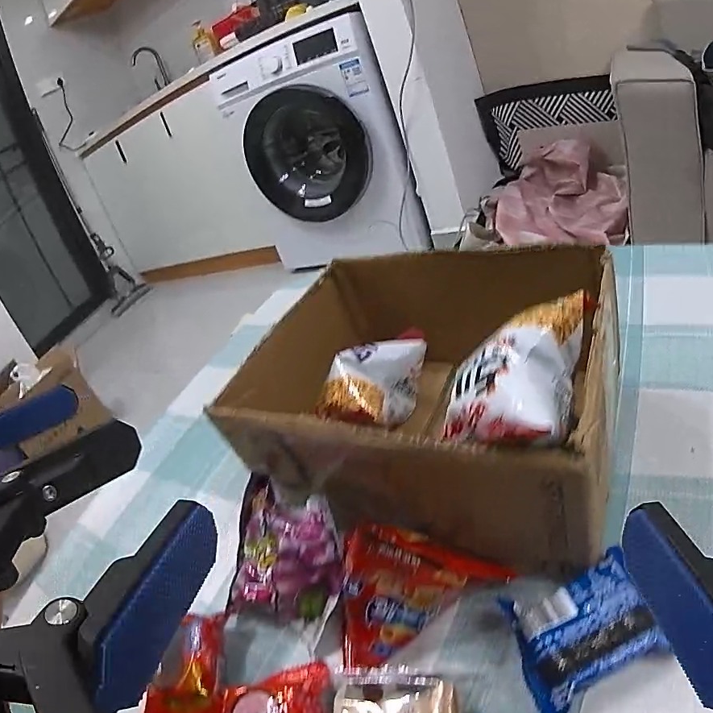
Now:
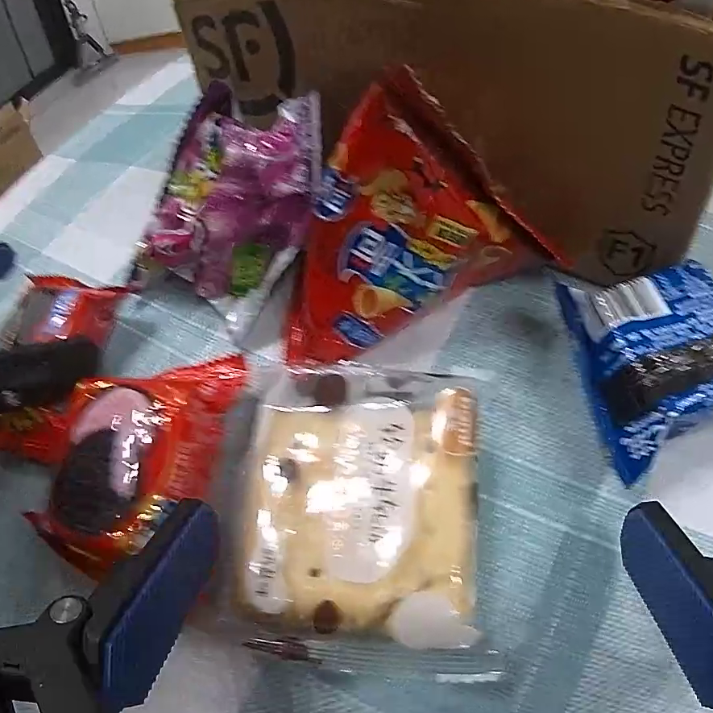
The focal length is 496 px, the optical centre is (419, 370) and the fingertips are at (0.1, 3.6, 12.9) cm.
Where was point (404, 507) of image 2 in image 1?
out of view
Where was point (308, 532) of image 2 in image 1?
out of view
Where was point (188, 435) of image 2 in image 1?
out of view
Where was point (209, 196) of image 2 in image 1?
[273, 568]
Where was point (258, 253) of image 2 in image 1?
[314, 595]
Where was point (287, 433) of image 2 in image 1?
out of view
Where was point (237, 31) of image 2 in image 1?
[260, 444]
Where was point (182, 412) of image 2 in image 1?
[293, 701]
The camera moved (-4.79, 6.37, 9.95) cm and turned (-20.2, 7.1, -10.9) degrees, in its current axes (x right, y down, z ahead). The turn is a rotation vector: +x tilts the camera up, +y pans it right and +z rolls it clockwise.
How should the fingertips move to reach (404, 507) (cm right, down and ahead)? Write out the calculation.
Match in image 1: out of view, so can't triangulate
Depth by eye ≈ 12.3 cm
Right of the camera = (x - centre x) · depth / focal length = (404 - 419) · 12.3 / 496 = -0.4 cm
Down from the camera = (y - centre y) · depth / focal length = (507 - 370) · 12.3 / 496 = 3.4 cm
Offset = (right, down, depth) - fingertips = (-0.4, 3.4, 12.3) - (0.1, 3.6, 12.9) = (-0.5, -0.2, -0.6) cm
Would closing now pinch that exact spot? yes
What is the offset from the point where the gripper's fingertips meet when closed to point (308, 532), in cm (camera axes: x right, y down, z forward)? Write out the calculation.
Match in image 1: out of view, so can't triangulate
Depth by eye ≈ 11.9 cm
Right of the camera ≈ -2.8 cm
Down from the camera ≈ 4.1 cm
Offset = (right, down, depth) - fingertips = (-2.8, 4.1, 11.9) - (0.1, 3.6, 12.9) = (-2.9, 0.5, -1.0) cm
Would closing now pinch that exact spot? maybe
